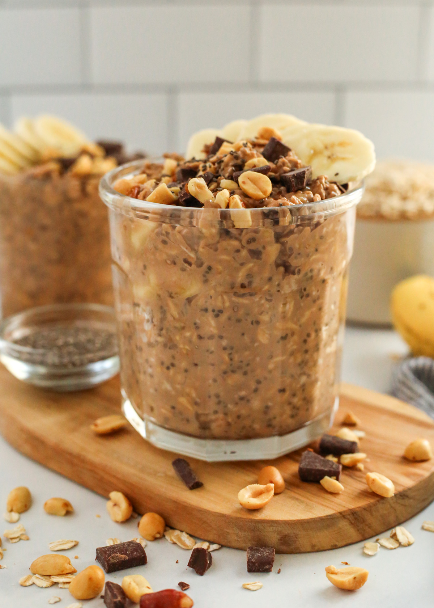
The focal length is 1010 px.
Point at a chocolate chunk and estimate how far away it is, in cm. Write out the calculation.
Pixel: (121, 556)
Opposite edges: (95, 558), (145, 553)
Apparent size = sqrt((145 - 95)^2 + (558 - 553)^2) = 50 px
True size: about 1.6 cm
Distance from the camera = focal length * true size / apparent size = 1010 * 1.6 / 50 = 32.3 cm
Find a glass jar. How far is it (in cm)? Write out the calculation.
Pixel: (228, 320)
Opposite edges: (216, 211), (245, 459)
Apparent size = sqrt((245 - 216)^2 + (459 - 211)^2) = 250 px
True size: about 8.2 cm
Distance from the camera = focal length * true size / apparent size = 1010 * 8.2 / 250 = 33.1 cm
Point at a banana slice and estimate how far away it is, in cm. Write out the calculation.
Pixel: (332, 151)
Opposite edges: (282, 134), (374, 165)
Apparent size = sqrt((374 - 282)^2 + (165 - 134)^2) = 97 px
True size: about 3.3 cm
Distance from the camera = focal length * true size / apparent size = 1010 * 3.3 / 97 = 34.4 cm
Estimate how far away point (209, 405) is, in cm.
33.6
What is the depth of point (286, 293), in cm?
32.4
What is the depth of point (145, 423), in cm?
35.6
